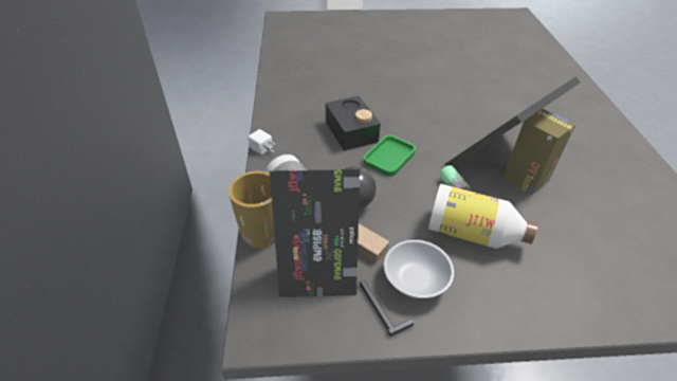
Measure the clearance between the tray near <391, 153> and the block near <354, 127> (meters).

approximately 0.006 m

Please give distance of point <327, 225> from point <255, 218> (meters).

approximately 0.109 m

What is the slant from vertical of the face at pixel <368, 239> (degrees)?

approximately 90 degrees

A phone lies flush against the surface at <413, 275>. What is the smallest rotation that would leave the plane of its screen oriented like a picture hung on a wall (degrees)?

approximately 90 degrees

